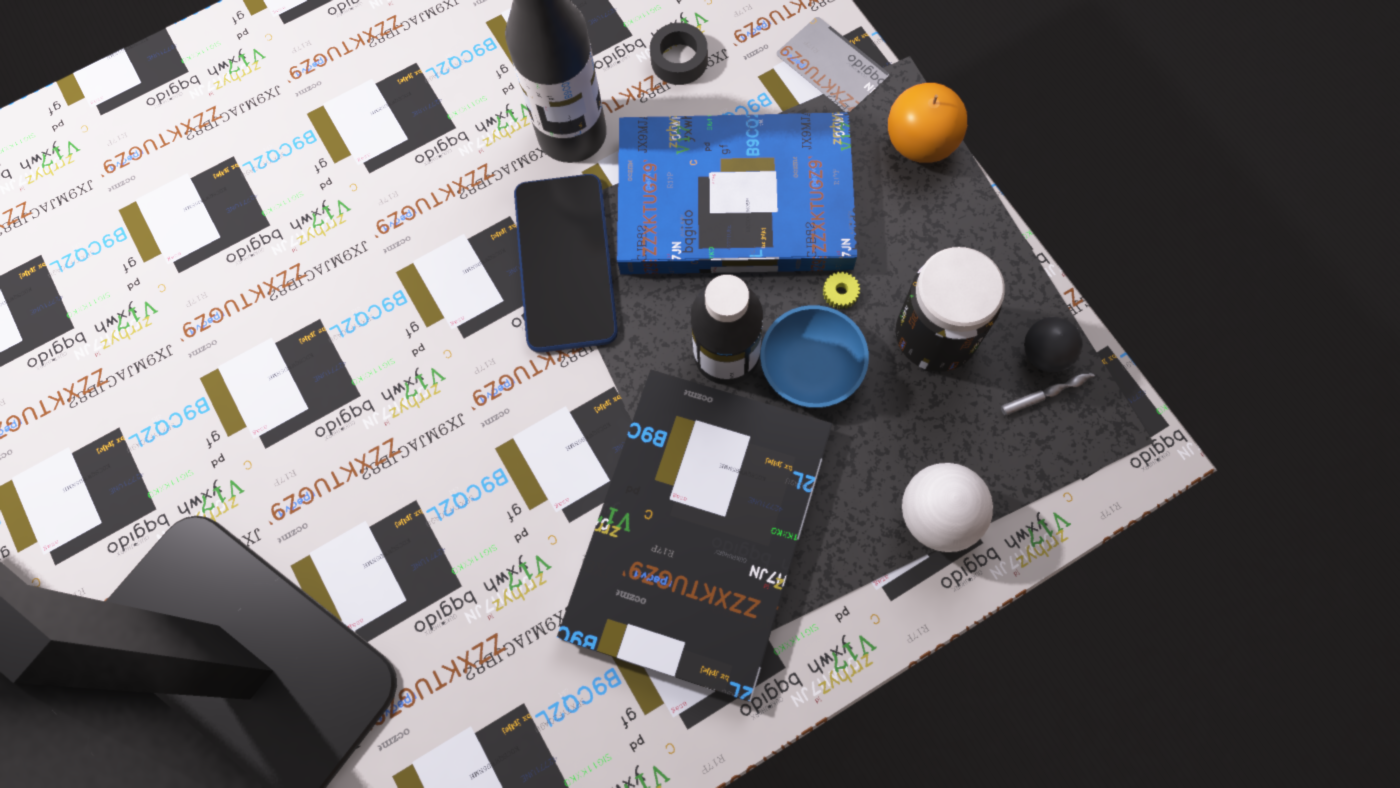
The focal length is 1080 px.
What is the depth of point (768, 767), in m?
1.542
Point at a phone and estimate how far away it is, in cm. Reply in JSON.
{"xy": [564, 263], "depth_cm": 87.3}
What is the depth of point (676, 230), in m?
0.860
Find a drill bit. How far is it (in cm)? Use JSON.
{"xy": [1043, 394], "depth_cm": 83.0}
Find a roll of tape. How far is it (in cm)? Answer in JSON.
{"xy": [673, 38], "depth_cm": 93.4}
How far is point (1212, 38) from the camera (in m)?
1.888
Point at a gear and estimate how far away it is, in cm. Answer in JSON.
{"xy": [844, 283], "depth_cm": 86.2}
